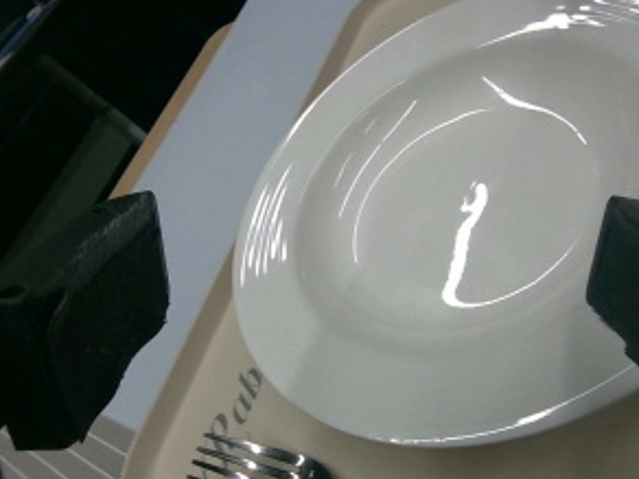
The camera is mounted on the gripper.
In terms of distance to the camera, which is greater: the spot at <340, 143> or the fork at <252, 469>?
The spot at <340, 143>
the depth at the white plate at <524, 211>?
19.1 centimetres
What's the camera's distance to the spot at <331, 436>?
19.0 centimetres
